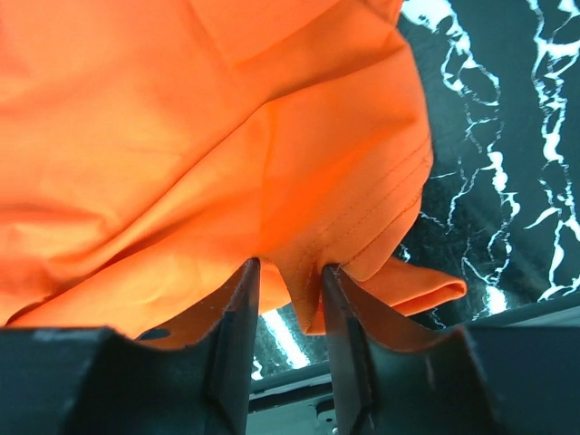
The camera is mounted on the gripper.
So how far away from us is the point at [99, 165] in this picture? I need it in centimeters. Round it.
I'd estimate 21 cm.
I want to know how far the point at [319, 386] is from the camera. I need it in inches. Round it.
Estimated at 13 in.
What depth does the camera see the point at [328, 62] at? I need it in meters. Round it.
That's 0.18 m.
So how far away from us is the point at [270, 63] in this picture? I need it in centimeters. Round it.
About 18 cm.
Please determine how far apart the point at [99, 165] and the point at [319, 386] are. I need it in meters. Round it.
About 0.27 m.
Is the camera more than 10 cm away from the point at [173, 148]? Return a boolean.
True
